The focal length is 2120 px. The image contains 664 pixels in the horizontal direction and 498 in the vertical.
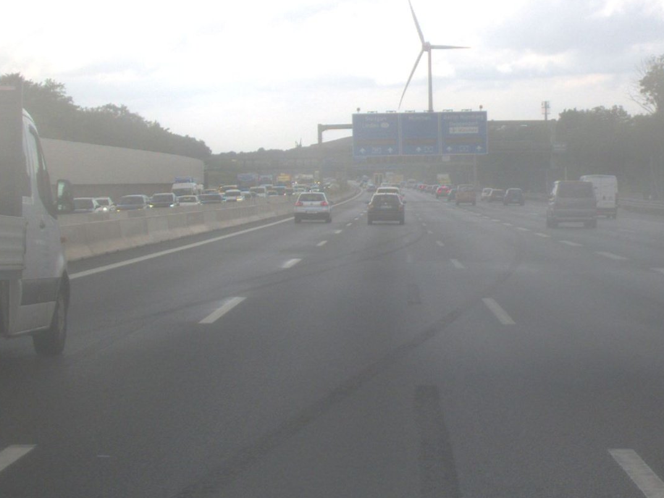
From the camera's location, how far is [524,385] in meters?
16.8

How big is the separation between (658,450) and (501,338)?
954 cm

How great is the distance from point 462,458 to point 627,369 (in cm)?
608

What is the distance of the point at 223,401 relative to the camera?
15328mm

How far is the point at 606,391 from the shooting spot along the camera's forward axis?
16312 millimetres

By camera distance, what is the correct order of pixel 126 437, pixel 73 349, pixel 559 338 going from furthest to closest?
pixel 559 338 > pixel 73 349 > pixel 126 437

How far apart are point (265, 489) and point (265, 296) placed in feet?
63.0

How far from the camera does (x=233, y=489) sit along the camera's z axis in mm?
10983

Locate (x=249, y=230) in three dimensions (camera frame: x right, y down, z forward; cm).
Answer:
(-296, -66, 7685)

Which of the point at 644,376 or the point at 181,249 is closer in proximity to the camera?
the point at 644,376

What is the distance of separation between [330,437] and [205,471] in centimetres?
184

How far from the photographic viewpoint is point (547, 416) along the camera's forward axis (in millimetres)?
14410

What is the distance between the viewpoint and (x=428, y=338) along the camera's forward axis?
2172 centimetres

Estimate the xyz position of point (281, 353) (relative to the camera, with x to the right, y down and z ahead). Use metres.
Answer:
(-0.46, 0.96, 19.74)

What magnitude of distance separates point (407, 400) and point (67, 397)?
2542mm

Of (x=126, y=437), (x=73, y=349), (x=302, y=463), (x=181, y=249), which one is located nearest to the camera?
(x=302, y=463)

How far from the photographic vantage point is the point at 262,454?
12371 mm

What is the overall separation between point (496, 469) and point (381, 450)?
1.06m

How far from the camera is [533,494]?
35.1 ft

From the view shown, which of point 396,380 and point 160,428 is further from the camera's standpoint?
point 396,380

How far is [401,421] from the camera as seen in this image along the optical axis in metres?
14.2

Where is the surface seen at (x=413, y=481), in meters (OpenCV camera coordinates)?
(0.44, 1.24, 11.37)

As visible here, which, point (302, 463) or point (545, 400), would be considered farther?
point (545, 400)
